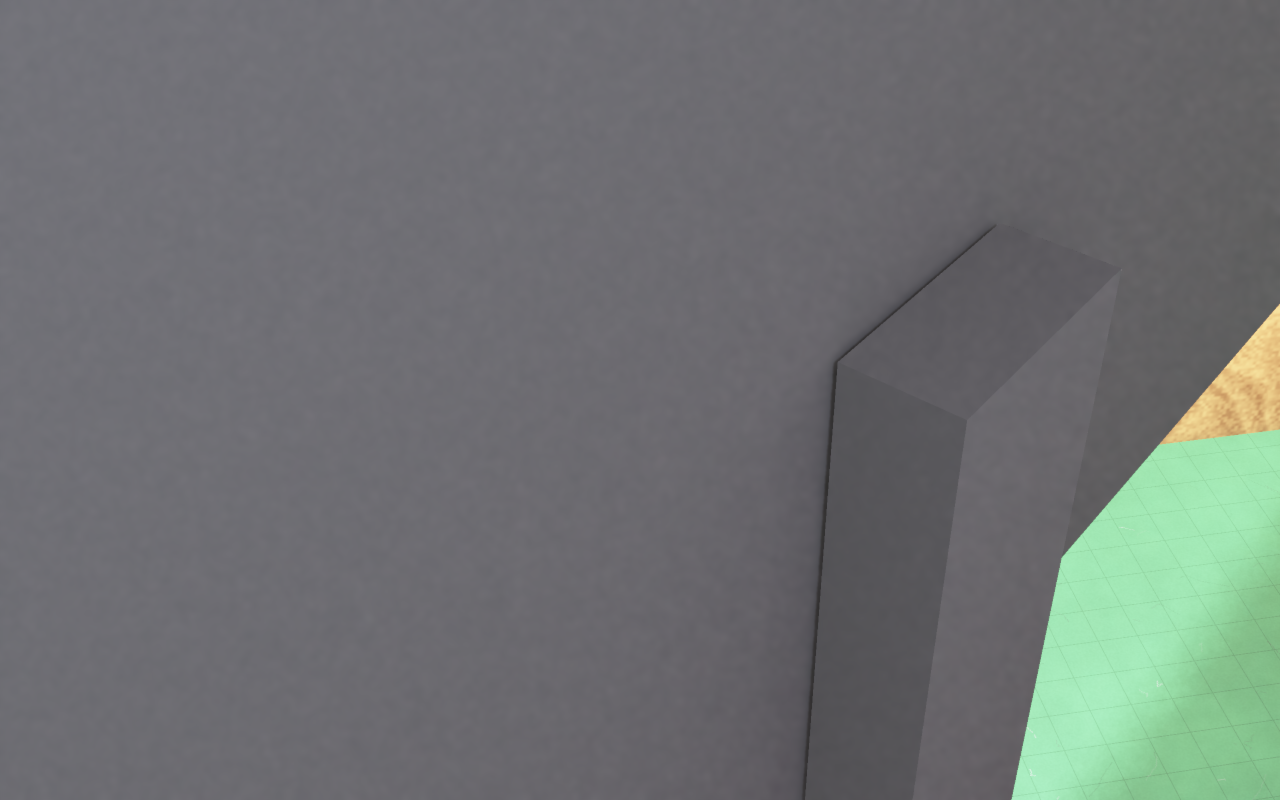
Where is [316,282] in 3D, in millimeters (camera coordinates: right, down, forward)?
(-33, -12, 164)

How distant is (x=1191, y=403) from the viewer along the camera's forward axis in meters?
0.485

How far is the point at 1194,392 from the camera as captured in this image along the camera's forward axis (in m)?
0.482

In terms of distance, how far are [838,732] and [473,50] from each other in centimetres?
19.5

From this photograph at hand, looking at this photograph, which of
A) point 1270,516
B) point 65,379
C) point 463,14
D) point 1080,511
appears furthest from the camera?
point 1270,516

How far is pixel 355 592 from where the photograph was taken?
0.623ft

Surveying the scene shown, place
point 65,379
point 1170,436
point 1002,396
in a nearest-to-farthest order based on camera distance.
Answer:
point 65,379
point 1002,396
point 1170,436

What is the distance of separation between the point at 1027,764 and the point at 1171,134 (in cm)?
26.1

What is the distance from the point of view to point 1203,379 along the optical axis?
48.5cm

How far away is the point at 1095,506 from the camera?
44.4 centimetres

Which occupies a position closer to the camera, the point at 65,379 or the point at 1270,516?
the point at 65,379

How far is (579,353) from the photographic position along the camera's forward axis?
0.681 feet

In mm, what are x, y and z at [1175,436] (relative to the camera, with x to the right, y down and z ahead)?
(286, 20, 846)

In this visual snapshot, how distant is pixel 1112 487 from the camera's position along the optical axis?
0.450 m

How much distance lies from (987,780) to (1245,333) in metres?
0.214

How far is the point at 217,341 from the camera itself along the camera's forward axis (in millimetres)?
156

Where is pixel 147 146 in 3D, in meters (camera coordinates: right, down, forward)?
(-0.044, -0.022, 0.140)

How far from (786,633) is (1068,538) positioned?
0.526 ft

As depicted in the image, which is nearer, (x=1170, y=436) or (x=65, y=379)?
(x=65, y=379)

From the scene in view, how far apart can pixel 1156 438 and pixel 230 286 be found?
1.209ft

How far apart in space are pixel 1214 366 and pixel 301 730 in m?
0.373

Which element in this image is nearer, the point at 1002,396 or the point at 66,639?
the point at 66,639

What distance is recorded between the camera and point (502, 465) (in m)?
0.204
